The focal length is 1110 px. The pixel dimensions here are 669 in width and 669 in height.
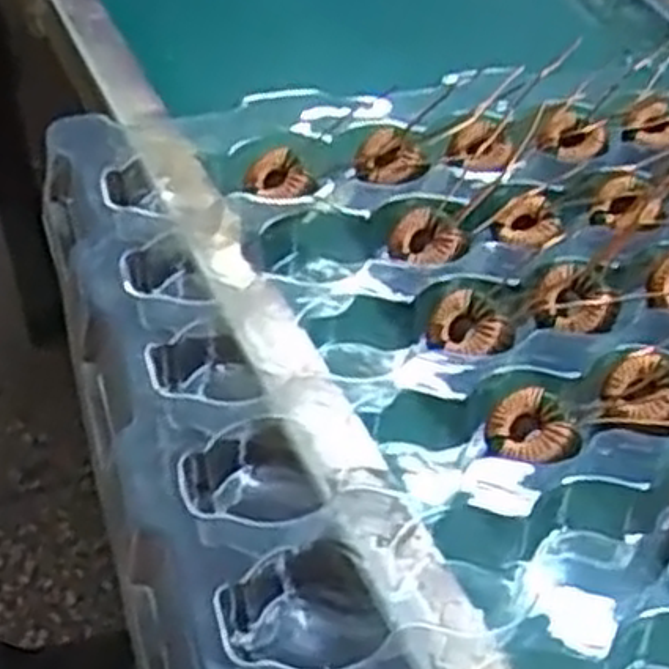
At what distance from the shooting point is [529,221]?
328 millimetres

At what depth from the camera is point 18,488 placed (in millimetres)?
1200

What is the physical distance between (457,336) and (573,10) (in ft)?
0.853

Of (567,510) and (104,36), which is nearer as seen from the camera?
(567,510)

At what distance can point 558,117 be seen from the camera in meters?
0.356

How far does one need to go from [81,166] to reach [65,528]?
2.849 feet

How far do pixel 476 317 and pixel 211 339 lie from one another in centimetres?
7.0

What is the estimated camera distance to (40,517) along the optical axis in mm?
1138

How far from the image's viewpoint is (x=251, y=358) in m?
0.299

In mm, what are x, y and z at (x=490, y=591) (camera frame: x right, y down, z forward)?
(35, 58, 249)

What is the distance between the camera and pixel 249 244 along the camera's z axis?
1.092 feet

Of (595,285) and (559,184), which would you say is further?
(559,184)

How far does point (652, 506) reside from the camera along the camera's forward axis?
25.7 centimetres

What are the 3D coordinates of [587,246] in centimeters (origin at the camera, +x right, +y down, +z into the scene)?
(7.3, -2.5, 31.6)

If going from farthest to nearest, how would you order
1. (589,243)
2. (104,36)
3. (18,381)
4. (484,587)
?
1. (18,381)
2. (104,36)
3. (589,243)
4. (484,587)

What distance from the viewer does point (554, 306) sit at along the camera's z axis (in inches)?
11.71

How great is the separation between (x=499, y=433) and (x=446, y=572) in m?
0.038

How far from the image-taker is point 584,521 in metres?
0.257

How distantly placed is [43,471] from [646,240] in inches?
39.37

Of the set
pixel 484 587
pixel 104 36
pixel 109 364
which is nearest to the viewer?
pixel 484 587

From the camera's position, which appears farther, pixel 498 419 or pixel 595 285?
pixel 595 285

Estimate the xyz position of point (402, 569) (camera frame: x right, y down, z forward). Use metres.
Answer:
(0.015, 0.053, 0.250)

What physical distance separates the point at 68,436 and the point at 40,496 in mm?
77
